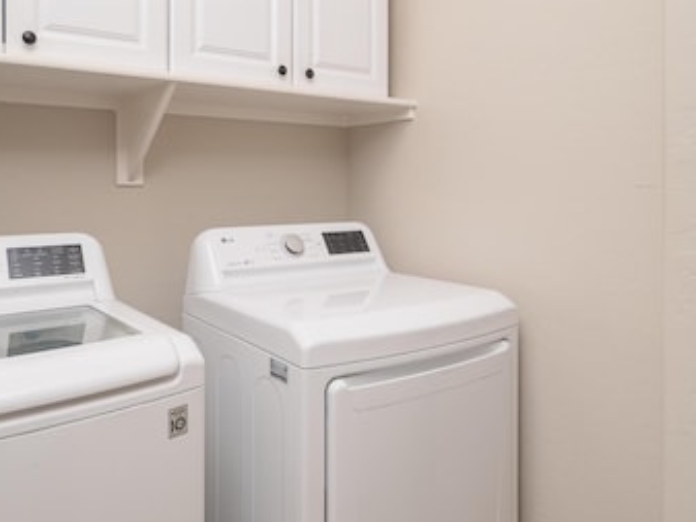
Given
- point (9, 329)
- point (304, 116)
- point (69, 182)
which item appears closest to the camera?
point (9, 329)

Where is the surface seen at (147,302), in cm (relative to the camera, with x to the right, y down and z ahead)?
(-68, 14, 188)

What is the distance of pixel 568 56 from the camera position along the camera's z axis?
1.56 meters

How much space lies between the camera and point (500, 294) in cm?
172

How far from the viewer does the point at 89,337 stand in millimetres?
1151

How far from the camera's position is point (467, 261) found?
1865 mm

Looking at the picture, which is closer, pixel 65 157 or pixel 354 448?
pixel 354 448

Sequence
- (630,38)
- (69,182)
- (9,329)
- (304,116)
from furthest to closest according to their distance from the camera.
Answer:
(304,116), (69,182), (630,38), (9,329)

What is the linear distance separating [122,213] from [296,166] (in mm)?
707

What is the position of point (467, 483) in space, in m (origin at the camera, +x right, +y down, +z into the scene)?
(0.29, 0.56, 1.48)

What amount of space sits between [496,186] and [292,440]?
0.99m

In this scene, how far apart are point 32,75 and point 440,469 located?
143cm

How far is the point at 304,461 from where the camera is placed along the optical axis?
1206mm

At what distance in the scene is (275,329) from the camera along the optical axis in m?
1.26

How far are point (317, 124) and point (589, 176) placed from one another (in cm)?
107

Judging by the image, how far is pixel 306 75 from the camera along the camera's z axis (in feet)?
5.89

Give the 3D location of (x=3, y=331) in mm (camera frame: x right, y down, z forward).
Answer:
(-764, 154, 1206)

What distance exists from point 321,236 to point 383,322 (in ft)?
2.18

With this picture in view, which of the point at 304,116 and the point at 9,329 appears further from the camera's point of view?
the point at 304,116

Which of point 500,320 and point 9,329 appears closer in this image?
point 9,329

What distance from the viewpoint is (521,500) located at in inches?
69.2

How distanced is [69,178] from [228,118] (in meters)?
0.59

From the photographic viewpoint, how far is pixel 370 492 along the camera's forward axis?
128cm
